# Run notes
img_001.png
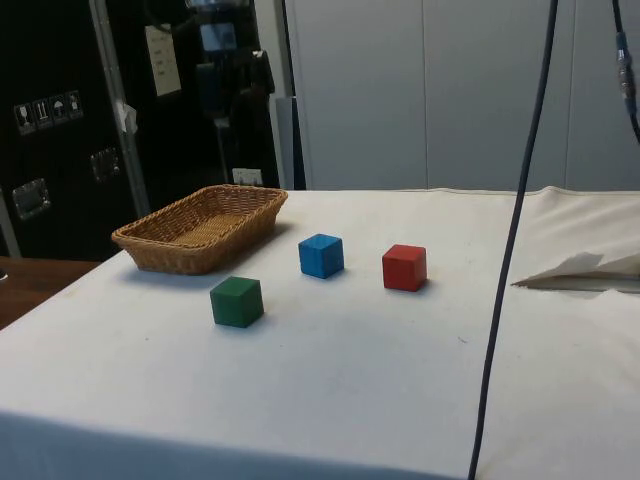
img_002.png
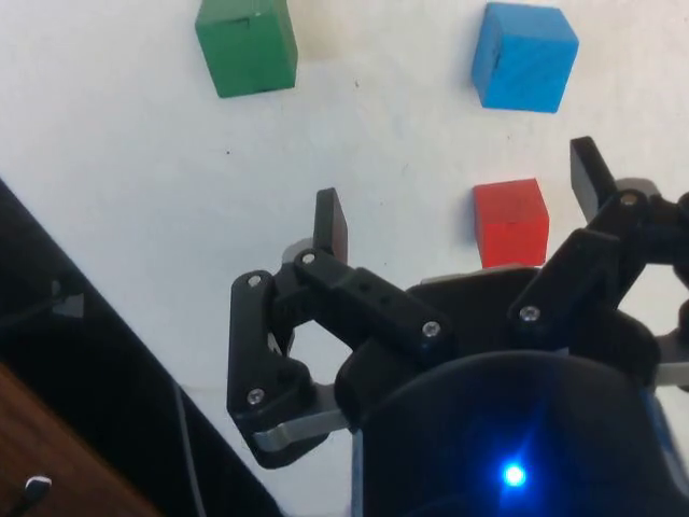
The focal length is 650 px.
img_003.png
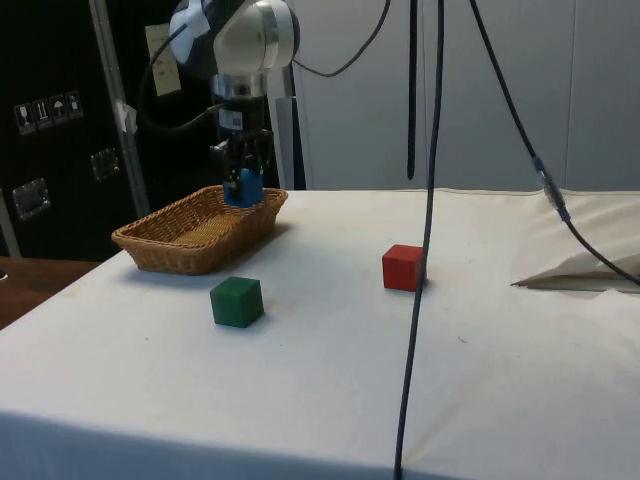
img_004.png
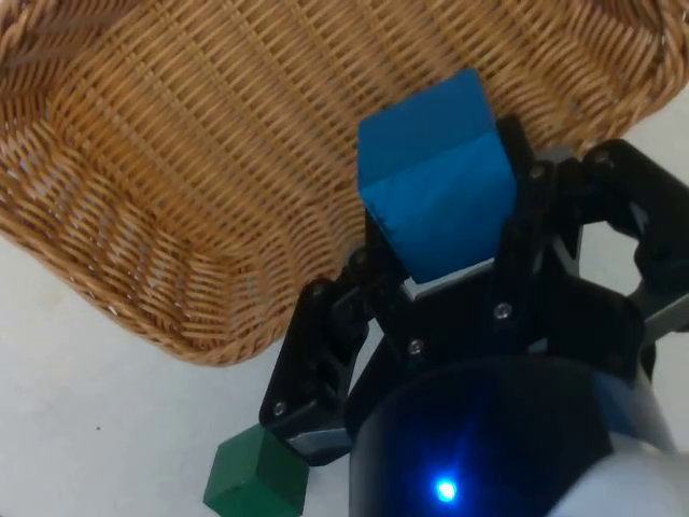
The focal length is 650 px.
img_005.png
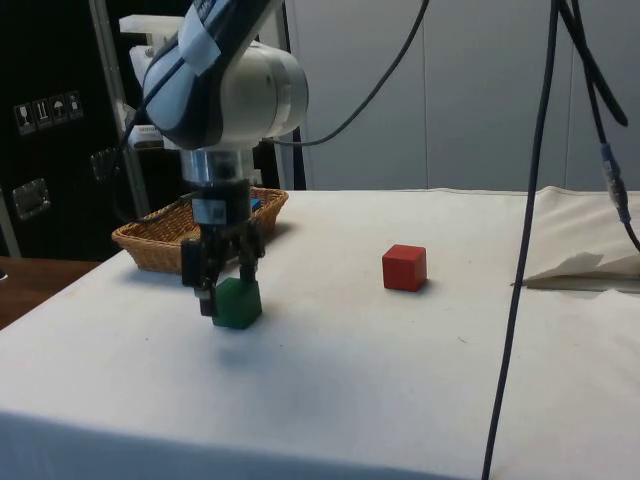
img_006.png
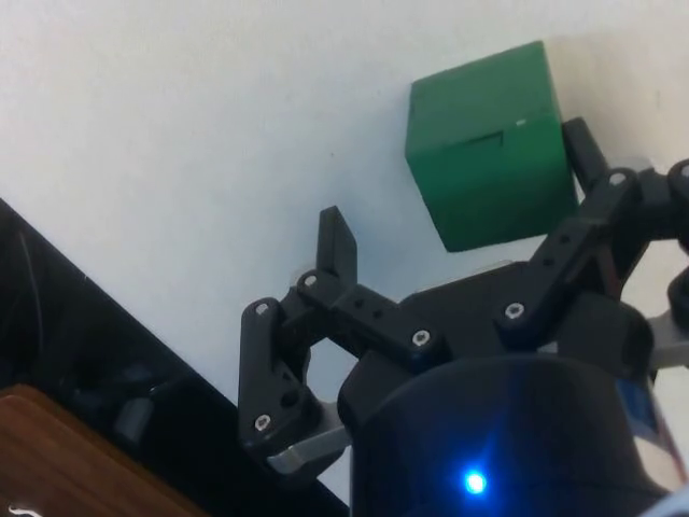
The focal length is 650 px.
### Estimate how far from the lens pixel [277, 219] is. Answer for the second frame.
About 549 millimeters.

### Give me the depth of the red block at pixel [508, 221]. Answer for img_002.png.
About 492 millimeters.

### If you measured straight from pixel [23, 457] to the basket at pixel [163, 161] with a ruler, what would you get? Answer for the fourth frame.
About 309 millimeters.

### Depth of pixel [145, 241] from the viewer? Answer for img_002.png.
About 566 millimeters.

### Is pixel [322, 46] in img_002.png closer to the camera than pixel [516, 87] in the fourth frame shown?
No.

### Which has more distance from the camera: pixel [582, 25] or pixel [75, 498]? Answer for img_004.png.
Pixel [75, 498].

